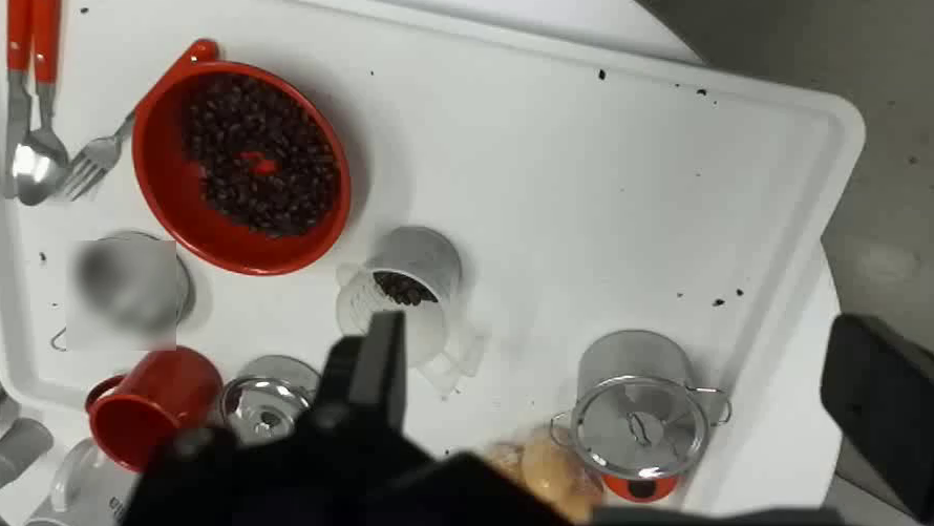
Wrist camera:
Where is the tray @ x=508, y=137 relative to the bowl @ x=216, y=240 in the image, left or right?
=> right
Is the bowl @ x=216, y=240 wider than 3 in across? (yes/no)
=> yes
Within the camera frame, is the tray @ x=508, y=137 situated up or down from the bowl @ x=216, y=240?
=> up
